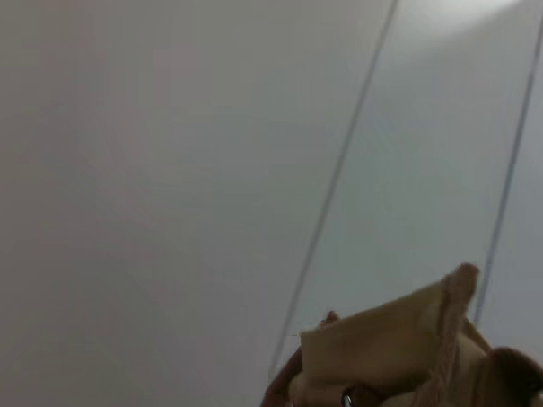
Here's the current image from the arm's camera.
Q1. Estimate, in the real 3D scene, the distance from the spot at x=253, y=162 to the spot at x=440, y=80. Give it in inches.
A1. About 14.6 in

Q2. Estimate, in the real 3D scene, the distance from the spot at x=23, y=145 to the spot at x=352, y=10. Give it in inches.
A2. About 17.3 in

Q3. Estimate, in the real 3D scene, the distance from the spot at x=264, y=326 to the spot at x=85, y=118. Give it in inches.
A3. About 11.5 in

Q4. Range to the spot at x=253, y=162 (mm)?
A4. About 601 mm

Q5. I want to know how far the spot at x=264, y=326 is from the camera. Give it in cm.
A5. About 61.1 cm

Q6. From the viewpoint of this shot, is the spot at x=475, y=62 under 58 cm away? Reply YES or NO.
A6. NO

